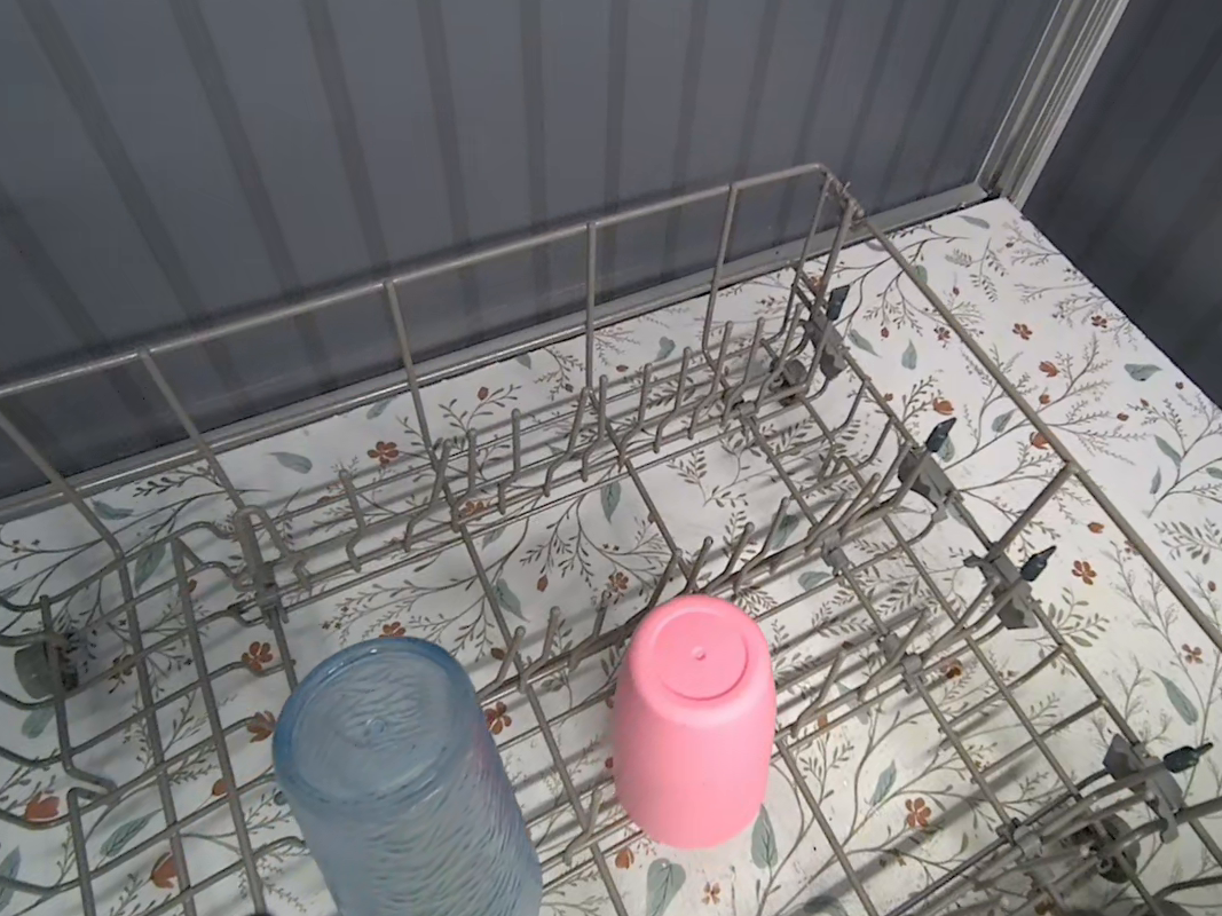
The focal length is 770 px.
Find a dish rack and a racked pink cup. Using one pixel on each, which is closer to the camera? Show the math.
Dish rack: pixel (45, 818), depth ~ 39.2 cm
Racked pink cup: pixel (694, 694), depth ~ 30.6 cm
Compare the depths: 30.6 < 39.2
Answer: racked pink cup
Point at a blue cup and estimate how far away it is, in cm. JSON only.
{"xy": [381, 747], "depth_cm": 25.2}
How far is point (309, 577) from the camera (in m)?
0.461
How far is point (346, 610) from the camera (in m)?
0.464
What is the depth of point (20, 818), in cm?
38.8
